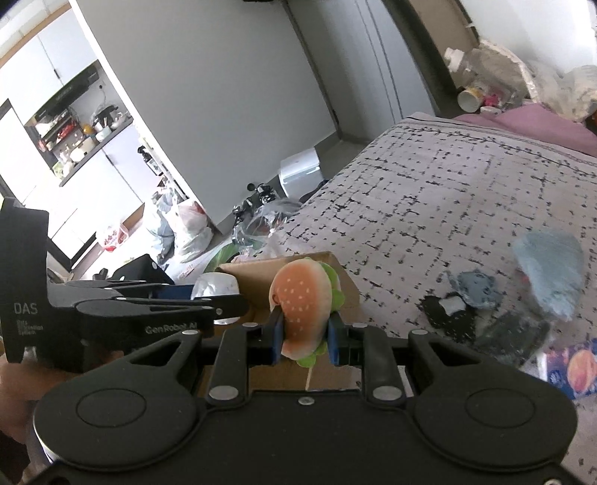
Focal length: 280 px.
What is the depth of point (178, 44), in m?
0.888
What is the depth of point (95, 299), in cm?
13.6
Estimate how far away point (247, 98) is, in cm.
121.1
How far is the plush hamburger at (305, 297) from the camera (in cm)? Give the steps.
Actual size ≈ 4.8 cm
Endpoints: (283, 354), (319, 262)
Apparent size = √((319 - 283)² + (354 - 262)²) = 99 px
Distance from the camera = focal length × actual size / apparent size = 280 × 4.8 / 99 = 13.6 cm
